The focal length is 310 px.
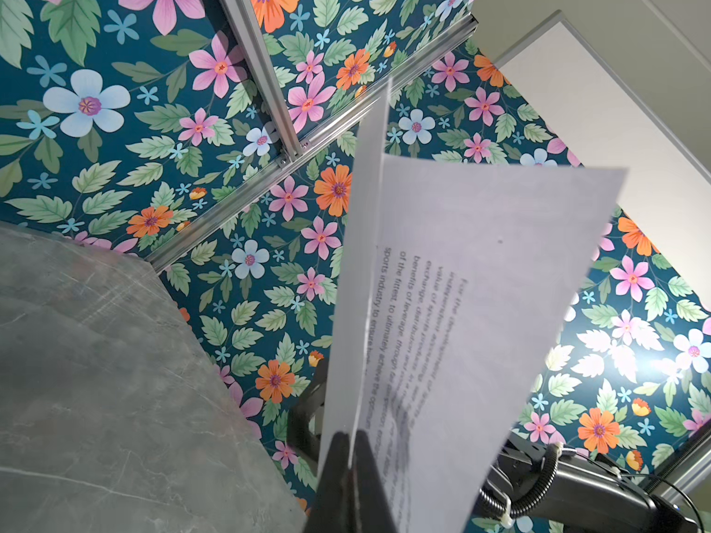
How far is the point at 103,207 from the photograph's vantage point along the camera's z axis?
51.0 cm

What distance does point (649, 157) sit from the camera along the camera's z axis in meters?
0.874

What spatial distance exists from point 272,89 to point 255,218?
0.291 m

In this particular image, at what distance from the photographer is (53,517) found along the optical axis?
25.8 centimetres

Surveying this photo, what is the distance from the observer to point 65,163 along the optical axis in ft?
1.370

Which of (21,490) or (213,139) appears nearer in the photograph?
(21,490)

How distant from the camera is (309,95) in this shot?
0.636 metres

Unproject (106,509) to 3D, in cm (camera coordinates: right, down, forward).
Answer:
(-24.0, 22.0, 29.7)

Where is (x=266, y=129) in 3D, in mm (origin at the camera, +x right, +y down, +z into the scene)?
(-180, -258, 630)

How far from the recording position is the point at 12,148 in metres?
0.362

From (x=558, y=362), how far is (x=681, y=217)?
0.544 metres

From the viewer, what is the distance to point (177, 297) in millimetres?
714

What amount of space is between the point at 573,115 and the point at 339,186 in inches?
27.99

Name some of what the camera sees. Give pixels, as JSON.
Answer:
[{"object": "paper", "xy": [479, 278]}]

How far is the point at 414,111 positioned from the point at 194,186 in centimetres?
56.0

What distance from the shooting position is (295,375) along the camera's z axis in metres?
0.709

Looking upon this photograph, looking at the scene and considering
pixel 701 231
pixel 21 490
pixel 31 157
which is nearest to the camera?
pixel 21 490

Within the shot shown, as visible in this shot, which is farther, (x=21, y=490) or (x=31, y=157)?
(x=31, y=157)
